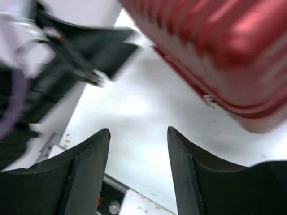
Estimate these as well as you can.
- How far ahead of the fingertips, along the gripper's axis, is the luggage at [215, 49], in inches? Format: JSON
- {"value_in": 2.9}
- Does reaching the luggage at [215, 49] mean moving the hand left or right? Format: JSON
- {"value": "right"}
